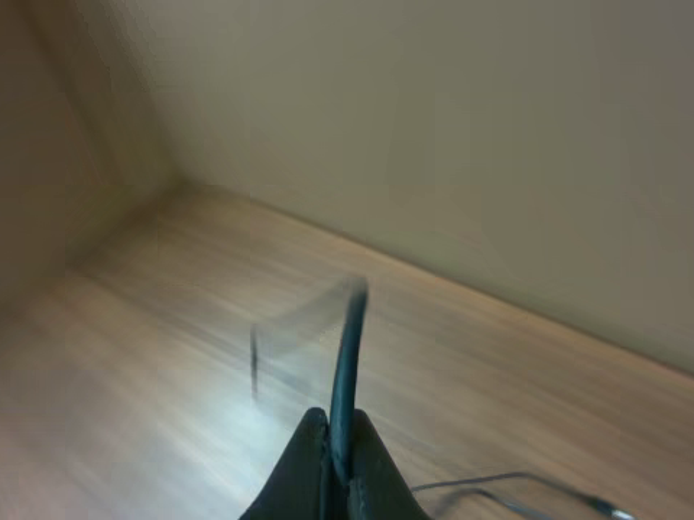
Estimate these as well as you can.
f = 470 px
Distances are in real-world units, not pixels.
the point at (519, 445) distance from the point at (110, 465) - 46 cm
the point at (96, 197) distance from viewpoint - 83 cm
shallower of the point at (466, 247) and the point at (151, 114) - the point at (466, 247)
camera depth of the point at (519, 445) - 49 cm
more distant: the point at (110, 465) or the point at (308, 175) - the point at (308, 175)
the point at (480, 423) depth (from camera) - 51 cm
straight-line distance the point at (96, 197) to the point at (466, 247) - 65 cm
the point at (151, 114) / the point at (308, 175) distance - 36 cm
